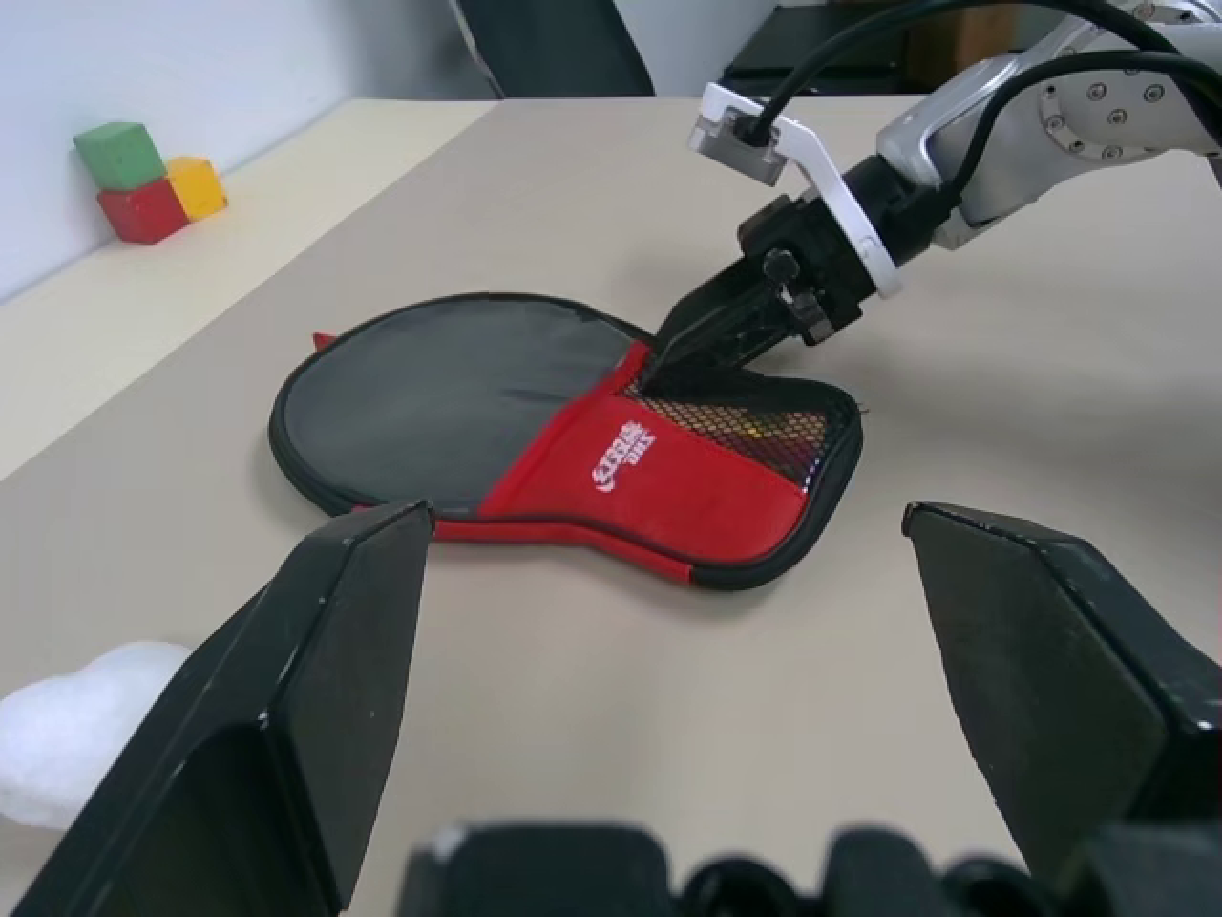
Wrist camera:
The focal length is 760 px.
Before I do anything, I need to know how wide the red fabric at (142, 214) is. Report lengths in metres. 0.060 metres
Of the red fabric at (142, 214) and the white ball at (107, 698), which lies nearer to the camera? The white ball
